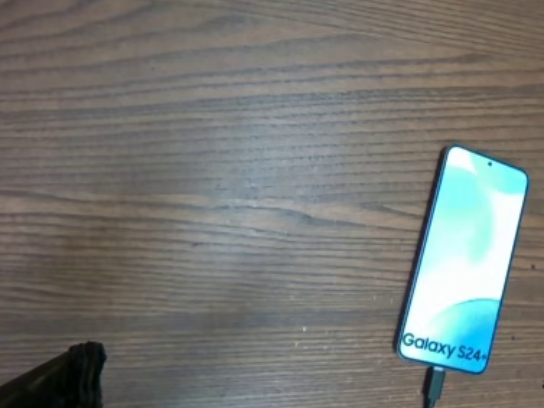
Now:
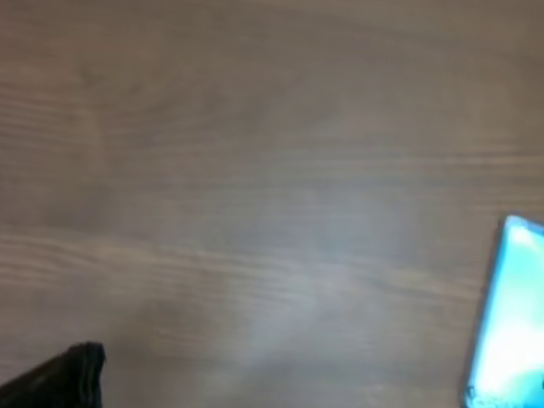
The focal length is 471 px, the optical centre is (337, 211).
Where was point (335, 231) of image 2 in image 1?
[250, 161]
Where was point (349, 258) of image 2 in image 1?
[268, 191]
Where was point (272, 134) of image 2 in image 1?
[165, 44]
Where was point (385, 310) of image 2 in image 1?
[310, 247]
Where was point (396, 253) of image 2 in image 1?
[321, 182]
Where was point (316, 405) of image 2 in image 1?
[237, 352]
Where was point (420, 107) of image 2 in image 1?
[349, 6]
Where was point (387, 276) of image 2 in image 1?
[311, 209]
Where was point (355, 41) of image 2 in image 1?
out of view
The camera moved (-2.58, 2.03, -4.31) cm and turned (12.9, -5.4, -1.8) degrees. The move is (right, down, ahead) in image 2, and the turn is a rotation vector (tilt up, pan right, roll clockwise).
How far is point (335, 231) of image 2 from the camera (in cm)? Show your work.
Same point in image 1: (250, 161)
Lens distortion: small
Without the rotation = (250, 161) rotated by (-12.9, 5.4, 1.8) degrees = (295, 266)
Parallax in x = 295 - 335 = -40 px
Pixels from centre = 295 - 337 = -42 px
Depth = (focal length * move right - pixels from centre * move ahead) / parallax = (471 * (-2.58) - (-42) * (-4.31)) / (-40) = (-1215.18 - 181.02) / (-40) = -1396.2 / (-40) = 34.9 cm
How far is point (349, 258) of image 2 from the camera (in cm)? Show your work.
Same point in image 1: (268, 191)
Lens distortion: small
Without the rotation = (268, 191) rotated by (-12.9, 5.4, 1.8) degrees = (311, 296)
Parallax in x = 311 - 349 = -38 px
Pixels from centre = 311 - 337 = -26 px
Depth = (focal length * move right - pixels from centre * move ahead) / parallax = (471 * (-2.58) - (-26) * (-4.31)) / (-38) = (-1215.18 - 112.06) / (-38) = -1327.24 / (-38) = 34.9 cm
